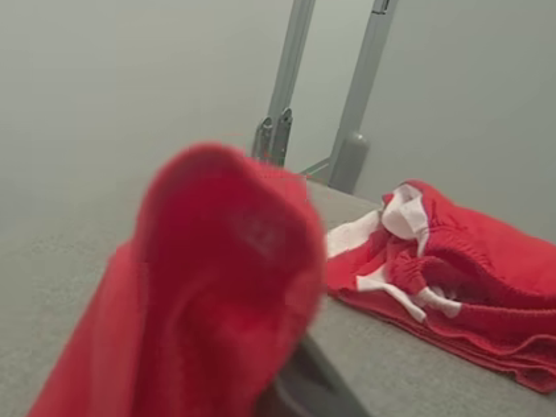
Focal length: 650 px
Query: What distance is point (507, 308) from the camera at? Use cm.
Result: 38.4 cm
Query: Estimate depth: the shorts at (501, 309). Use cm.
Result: 37.5 cm
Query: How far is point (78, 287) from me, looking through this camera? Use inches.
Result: 14.2 in
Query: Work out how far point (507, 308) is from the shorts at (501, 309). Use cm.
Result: 1.0 cm
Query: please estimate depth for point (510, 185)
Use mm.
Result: 988 mm
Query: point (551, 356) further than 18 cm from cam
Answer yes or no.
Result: yes
